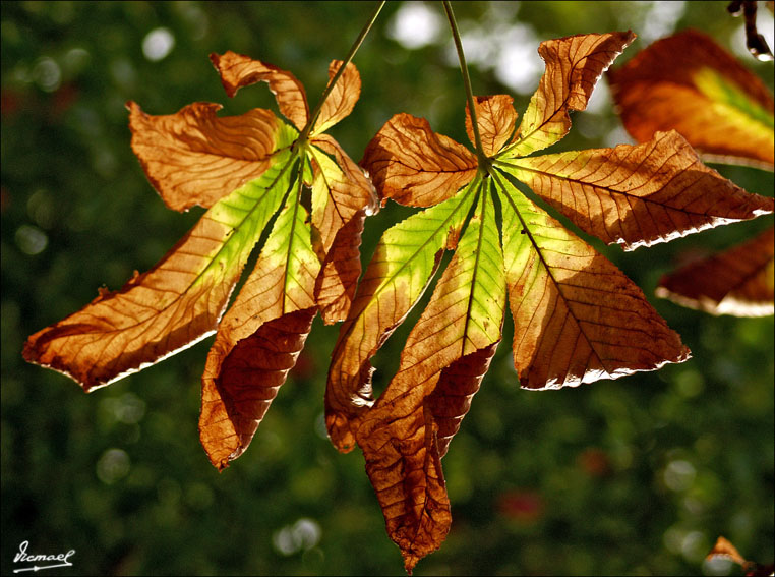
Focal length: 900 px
Quick one: depth of pixel [488, 310], in inches?
=> Maybe 11.4 inches.
Quick one: depth of pixel [528, 239], in inches?
=> Maybe 11.7 inches.
Quick one: depth of pixel [427, 439], in inches?
=> Maybe 10.6 inches.
